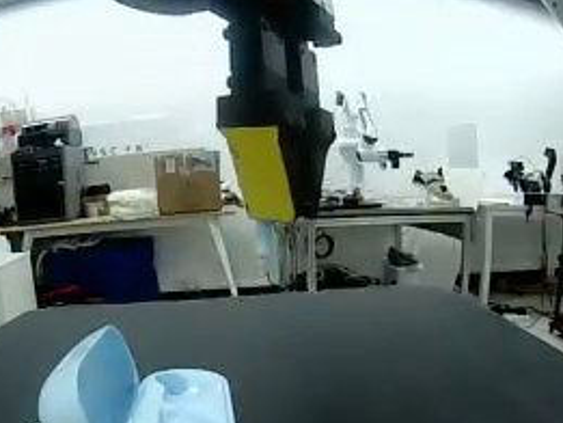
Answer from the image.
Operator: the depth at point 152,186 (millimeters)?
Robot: Close to 2979 millimeters.
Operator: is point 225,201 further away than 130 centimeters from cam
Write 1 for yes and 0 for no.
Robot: 1
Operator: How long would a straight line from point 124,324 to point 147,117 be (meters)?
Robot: ~2.676 meters
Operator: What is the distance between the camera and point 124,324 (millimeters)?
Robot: I'd say 561 millimeters.
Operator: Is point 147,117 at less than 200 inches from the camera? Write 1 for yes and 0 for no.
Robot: 1
